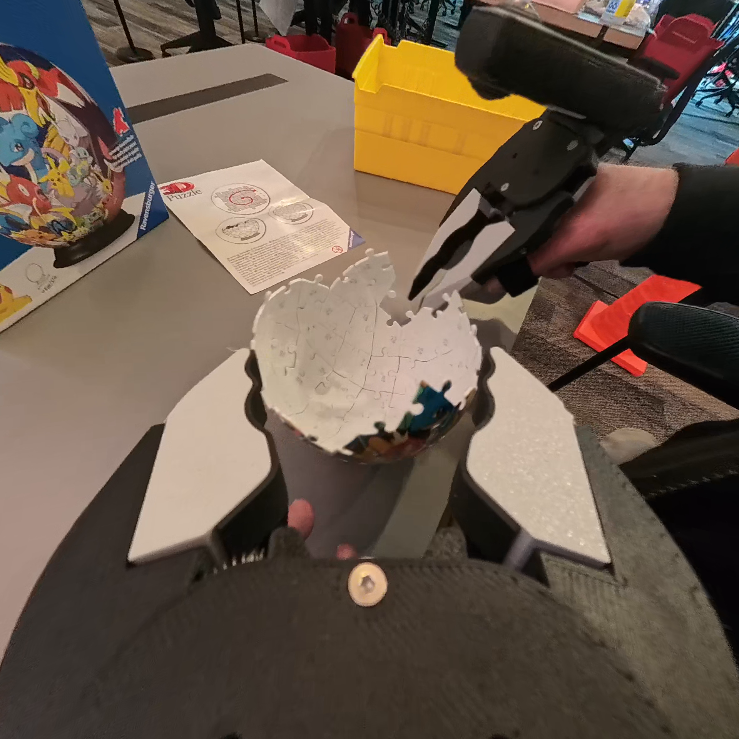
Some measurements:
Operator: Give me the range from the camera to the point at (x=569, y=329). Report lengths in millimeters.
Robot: about 1380 mm
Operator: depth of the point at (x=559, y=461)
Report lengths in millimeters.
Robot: about 74 mm
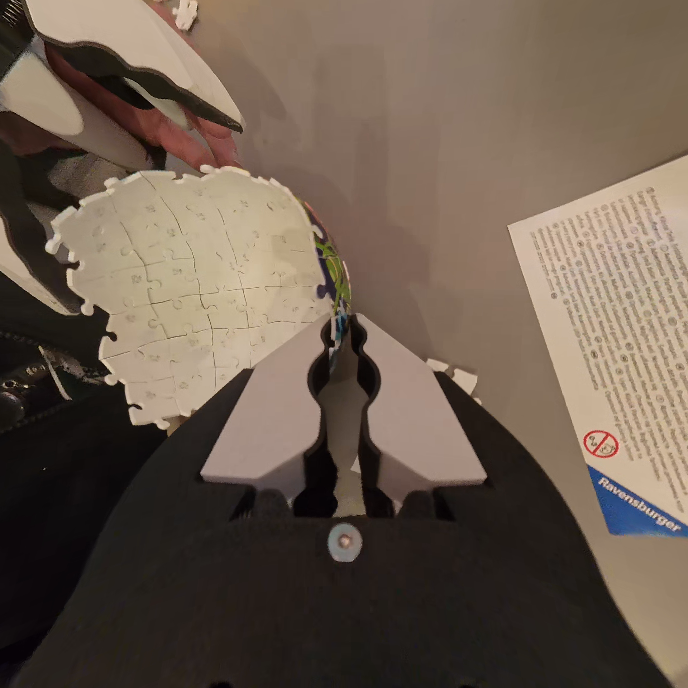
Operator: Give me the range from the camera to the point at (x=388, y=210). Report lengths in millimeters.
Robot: about 179 mm
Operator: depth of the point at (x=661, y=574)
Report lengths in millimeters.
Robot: about 118 mm
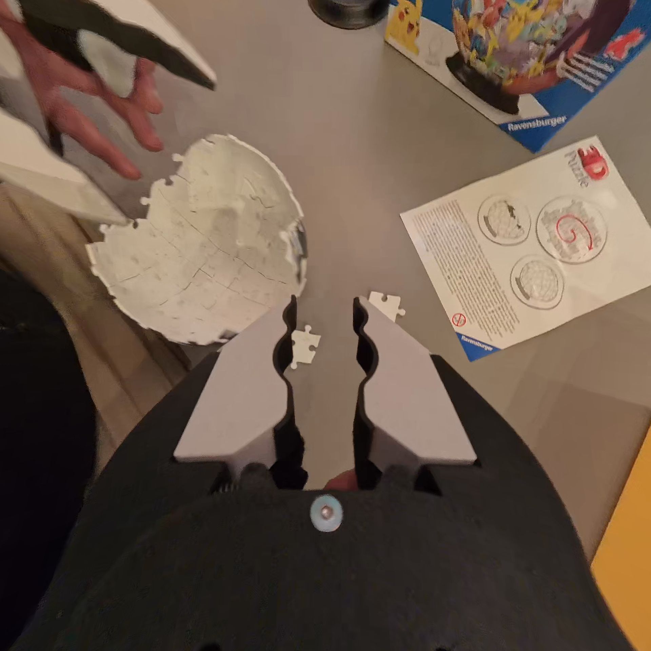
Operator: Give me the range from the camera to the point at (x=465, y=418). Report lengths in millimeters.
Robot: about 72 mm
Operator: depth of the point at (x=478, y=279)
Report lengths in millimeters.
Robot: about 249 mm
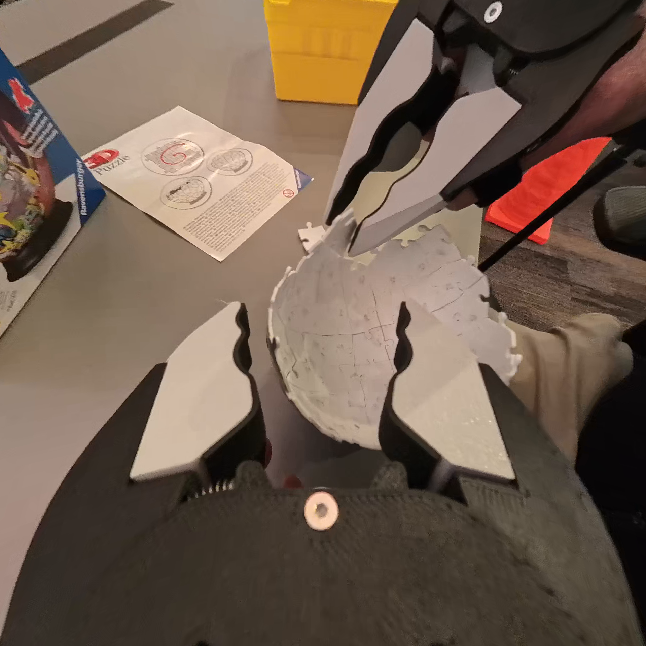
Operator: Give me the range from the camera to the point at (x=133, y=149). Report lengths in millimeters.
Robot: about 301 mm
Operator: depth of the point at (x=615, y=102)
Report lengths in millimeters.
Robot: about 120 mm
